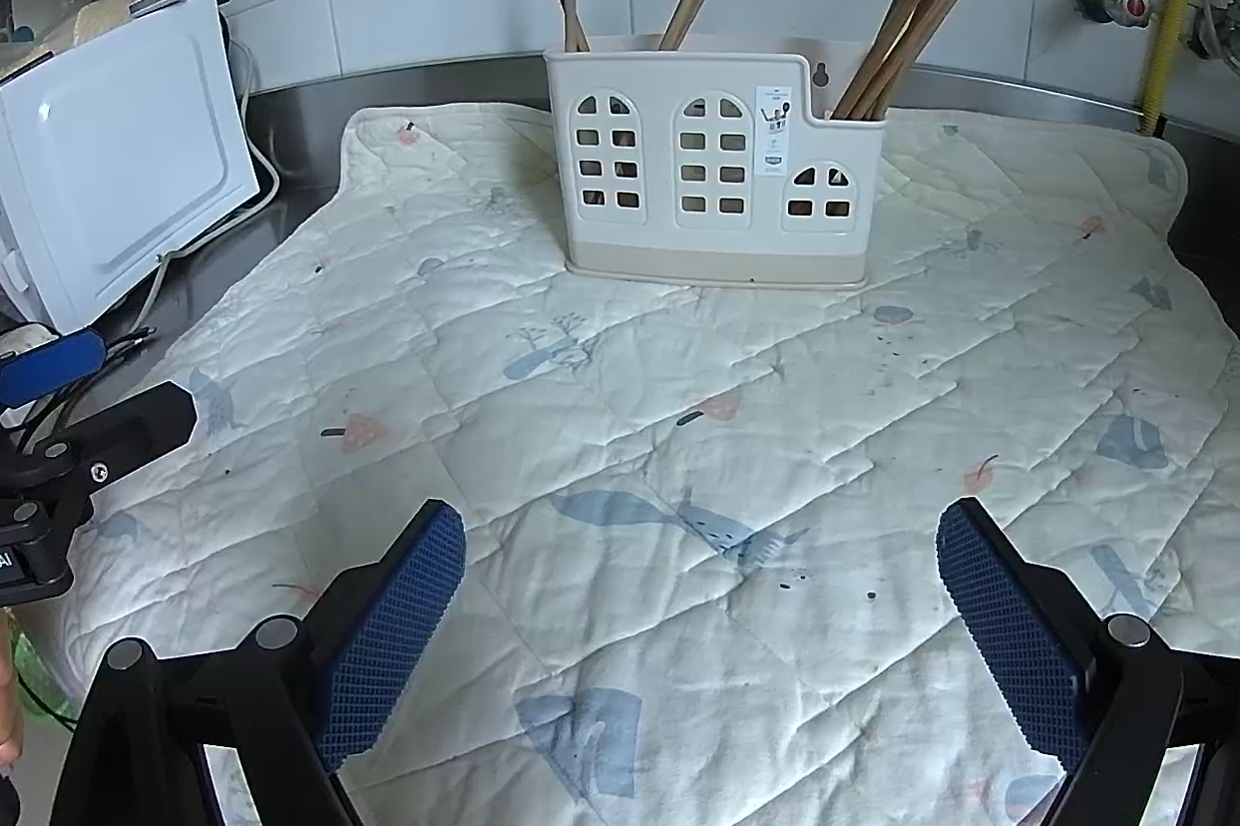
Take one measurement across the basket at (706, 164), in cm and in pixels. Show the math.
Real size: about 18.6 cm
Opposite edges: (558, 155), (878, 166)
Size in the image = sqrt((878 - 558)^2 + (166 - 155)^2) = 320 px
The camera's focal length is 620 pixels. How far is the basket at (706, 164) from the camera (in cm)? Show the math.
Distance = focal length * real size / size in the image = 620 * 18.6 / 320 = 36.0 cm
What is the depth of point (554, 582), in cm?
21.0
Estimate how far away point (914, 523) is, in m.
0.23
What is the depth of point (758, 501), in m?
0.24
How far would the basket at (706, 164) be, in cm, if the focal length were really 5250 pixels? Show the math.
Distance = focal length * real size / size in the image = 5250 * 18.6 / 320 = 305.2 cm
